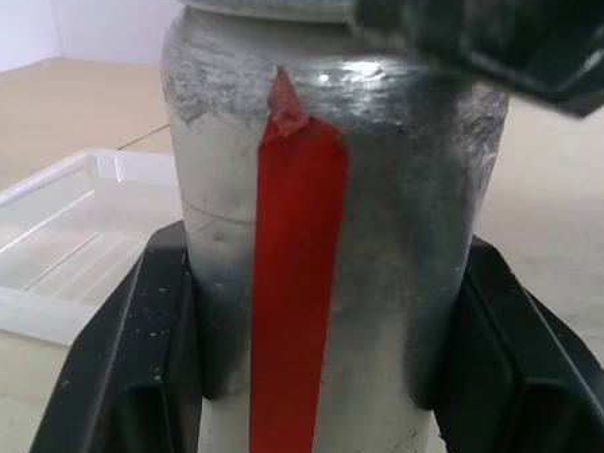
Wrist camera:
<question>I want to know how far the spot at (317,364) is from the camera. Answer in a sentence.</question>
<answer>Its depth is about 6.9 centimeters.</answer>
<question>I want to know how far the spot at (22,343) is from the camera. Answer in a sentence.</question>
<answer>Its depth is about 20.6 centimeters.</answer>
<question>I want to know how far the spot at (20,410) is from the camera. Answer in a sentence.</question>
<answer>Its depth is about 17.6 centimeters.</answer>
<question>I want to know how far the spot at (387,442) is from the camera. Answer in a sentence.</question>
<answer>Its depth is about 8.1 centimeters.</answer>
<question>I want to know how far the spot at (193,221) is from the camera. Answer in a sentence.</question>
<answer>Its depth is about 6.8 centimeters.</answer>
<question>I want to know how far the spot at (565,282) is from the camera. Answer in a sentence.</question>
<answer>Its depth is about 25.4 centimeters.</answer>
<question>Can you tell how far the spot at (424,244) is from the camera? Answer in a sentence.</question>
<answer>The spot at (424,244) sits about 6.4 centimeters away.</answer>
